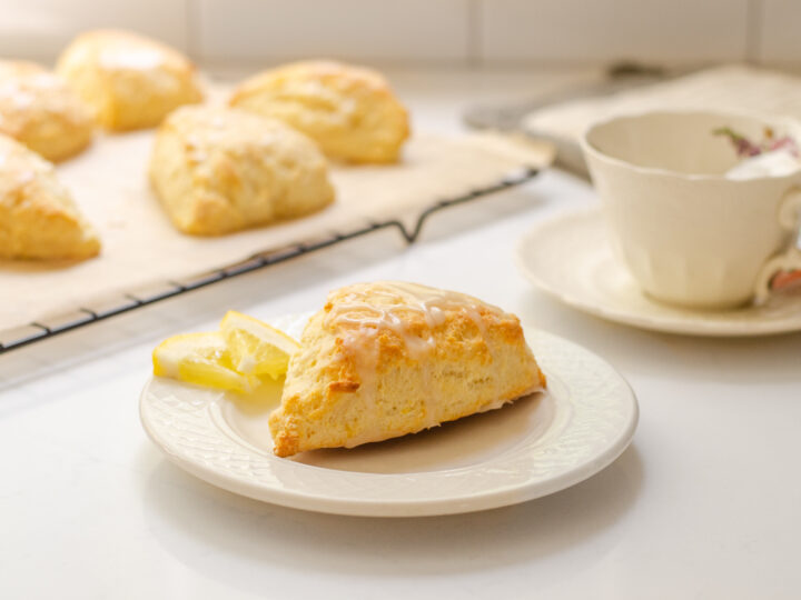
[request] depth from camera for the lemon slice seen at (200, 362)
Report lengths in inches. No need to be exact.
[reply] Approx. 21 inches.
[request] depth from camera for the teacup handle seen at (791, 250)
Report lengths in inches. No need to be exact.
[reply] Approx. 24 inches.
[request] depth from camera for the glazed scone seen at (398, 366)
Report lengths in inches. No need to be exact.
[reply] Approx. 20 inches.
